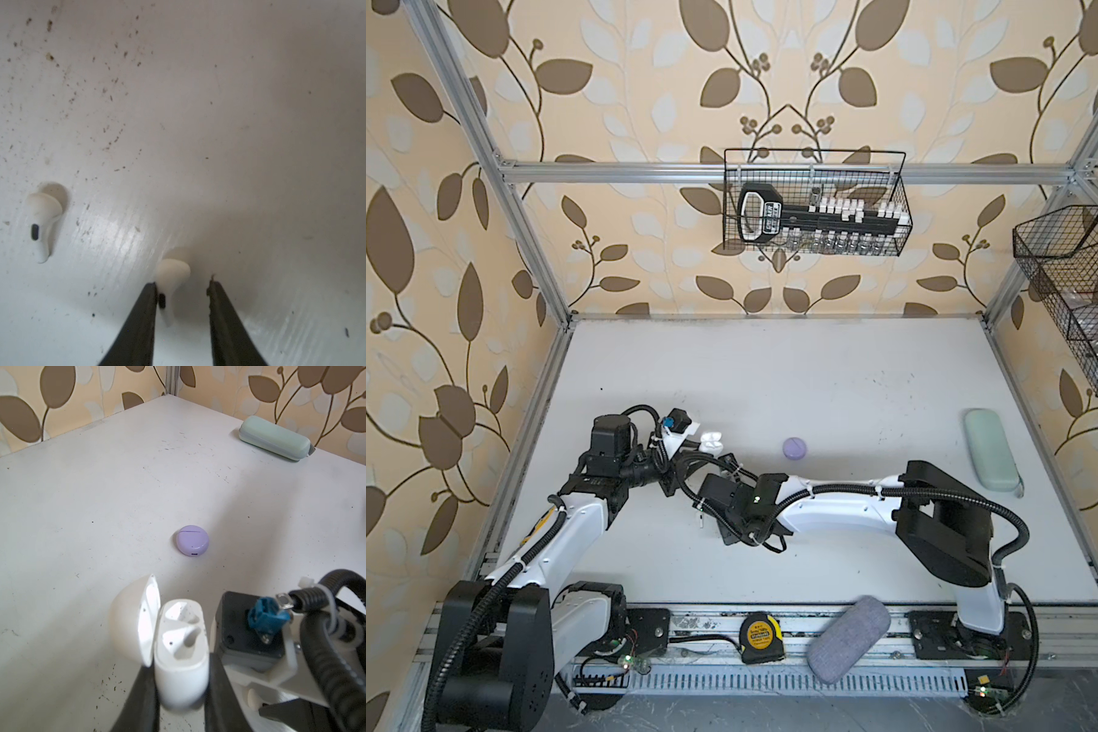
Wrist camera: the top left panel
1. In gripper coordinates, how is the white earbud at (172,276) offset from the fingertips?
The move that takes the tool tip to the white earbud at (172,276), in its own frame, is 0.4 centimetres to the left, 0.2 centimetres up and 0.7 centimetres forward.
